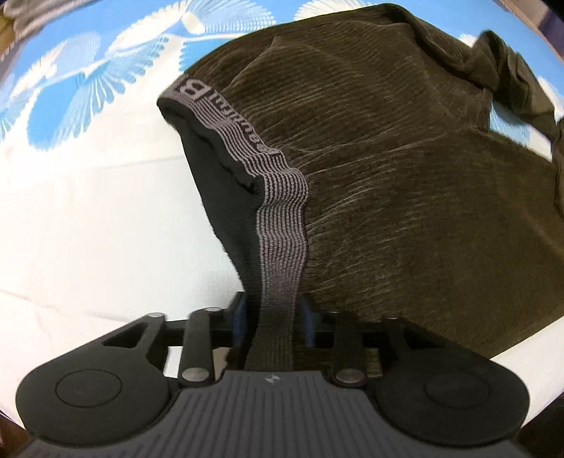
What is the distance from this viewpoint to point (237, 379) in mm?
60

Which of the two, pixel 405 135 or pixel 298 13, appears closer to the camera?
pixel 405 135

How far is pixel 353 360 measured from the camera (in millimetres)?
67

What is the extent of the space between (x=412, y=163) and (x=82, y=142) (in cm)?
36.0

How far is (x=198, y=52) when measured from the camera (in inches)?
10.52

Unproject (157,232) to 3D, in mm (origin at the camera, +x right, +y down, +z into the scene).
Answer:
(-100, -1, 214)

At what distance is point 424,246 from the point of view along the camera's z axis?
0.597ft

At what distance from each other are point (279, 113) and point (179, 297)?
0.168 meters

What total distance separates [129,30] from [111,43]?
3.9cm

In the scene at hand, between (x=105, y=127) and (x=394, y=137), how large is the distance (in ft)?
1.023

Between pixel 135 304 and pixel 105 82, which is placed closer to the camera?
pixel 135 304

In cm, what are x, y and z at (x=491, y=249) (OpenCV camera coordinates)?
(21.1, 1.5, 18.6)

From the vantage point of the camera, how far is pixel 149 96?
0.831ft

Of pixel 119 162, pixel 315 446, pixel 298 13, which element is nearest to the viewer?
pixel 315 446

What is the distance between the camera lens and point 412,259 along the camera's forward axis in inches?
7.01

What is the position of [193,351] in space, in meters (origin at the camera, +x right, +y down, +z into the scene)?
(-0.024, 0.036, 0.071)

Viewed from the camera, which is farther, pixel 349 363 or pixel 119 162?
pixel 119 162

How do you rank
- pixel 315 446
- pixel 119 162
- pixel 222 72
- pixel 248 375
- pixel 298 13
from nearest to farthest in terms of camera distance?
pixel 315 446 < pixel 248 375 < pixel 222 72 < pixel 119 162 < pixel 298 13

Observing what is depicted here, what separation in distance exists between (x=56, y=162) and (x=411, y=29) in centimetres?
52.8

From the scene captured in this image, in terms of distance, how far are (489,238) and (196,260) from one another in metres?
0.271

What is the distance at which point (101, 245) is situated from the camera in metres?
0.212

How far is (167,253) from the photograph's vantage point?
0.687 ft

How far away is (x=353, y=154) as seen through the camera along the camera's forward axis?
19.3cm
